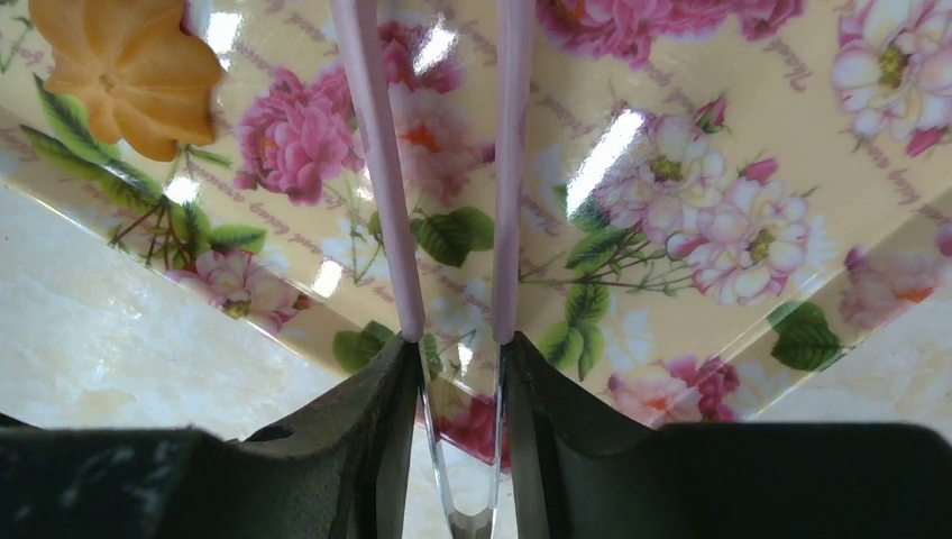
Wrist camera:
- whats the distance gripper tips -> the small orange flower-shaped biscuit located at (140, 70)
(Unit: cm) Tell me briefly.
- About 10.8 cm straight-line.
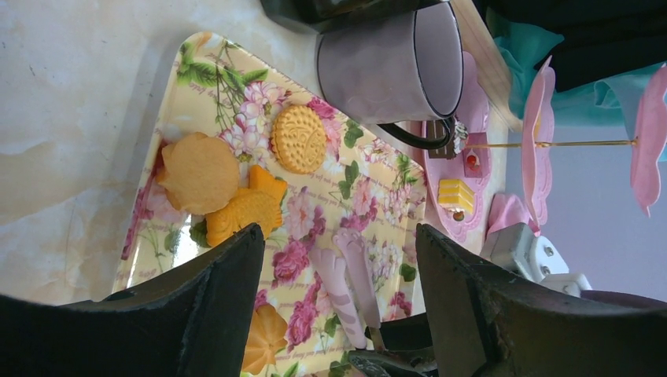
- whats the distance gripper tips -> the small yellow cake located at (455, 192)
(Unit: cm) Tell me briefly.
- About 31.0 cm straight-line.
